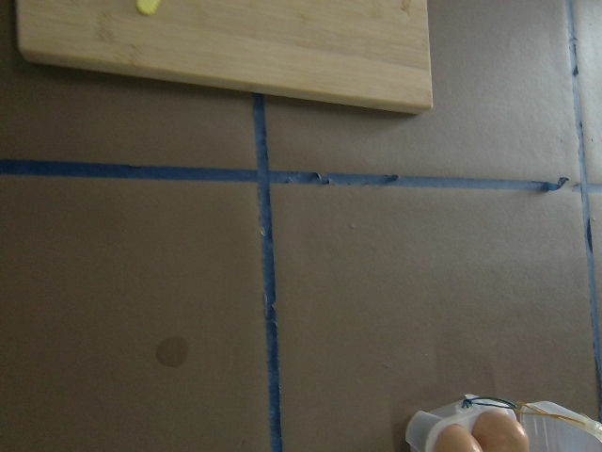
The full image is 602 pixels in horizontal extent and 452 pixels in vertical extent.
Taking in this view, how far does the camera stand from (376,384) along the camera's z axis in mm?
392

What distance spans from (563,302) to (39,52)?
0.550 m

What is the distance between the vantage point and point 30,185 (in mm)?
298

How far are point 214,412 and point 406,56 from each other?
0.349 metres

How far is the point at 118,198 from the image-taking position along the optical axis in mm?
319

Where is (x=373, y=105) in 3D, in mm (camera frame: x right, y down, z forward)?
(66, -111, 398)

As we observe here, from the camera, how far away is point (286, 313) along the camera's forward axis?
364 millimetres

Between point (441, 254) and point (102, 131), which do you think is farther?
point (441, 254)

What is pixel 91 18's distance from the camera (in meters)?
0.303

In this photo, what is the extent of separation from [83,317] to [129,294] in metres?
0.034

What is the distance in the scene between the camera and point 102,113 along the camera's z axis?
318mm

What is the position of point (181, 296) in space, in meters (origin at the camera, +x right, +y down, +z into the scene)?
(-0.091, 0.051, 0.332)

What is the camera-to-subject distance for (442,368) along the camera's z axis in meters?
0.421

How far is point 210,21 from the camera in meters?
0.335

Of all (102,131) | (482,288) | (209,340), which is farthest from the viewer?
(482,288)

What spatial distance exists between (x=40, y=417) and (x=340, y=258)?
250mm

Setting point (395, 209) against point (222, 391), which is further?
point (395, 209)

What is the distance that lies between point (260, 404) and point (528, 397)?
0.974 feet

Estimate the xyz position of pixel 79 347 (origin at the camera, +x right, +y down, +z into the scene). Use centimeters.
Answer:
(-15.4, 8.2, 30.4)

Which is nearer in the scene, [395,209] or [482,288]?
[395,209]

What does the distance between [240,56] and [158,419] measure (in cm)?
28.1

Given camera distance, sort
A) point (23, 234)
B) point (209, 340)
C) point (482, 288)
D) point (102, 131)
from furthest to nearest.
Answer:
point (482, 288), point (209, 340), point (102, 131), point (23, 234)

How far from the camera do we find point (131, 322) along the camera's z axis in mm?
317
